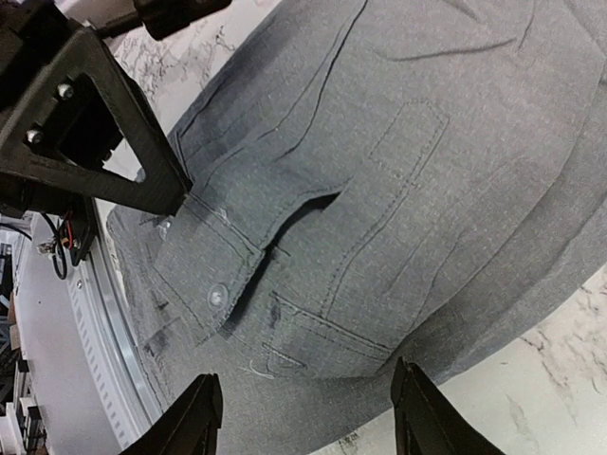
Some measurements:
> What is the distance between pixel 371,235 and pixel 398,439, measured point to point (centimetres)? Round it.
7 cm
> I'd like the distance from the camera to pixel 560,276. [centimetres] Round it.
9 cm
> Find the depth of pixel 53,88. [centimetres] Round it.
9 cm
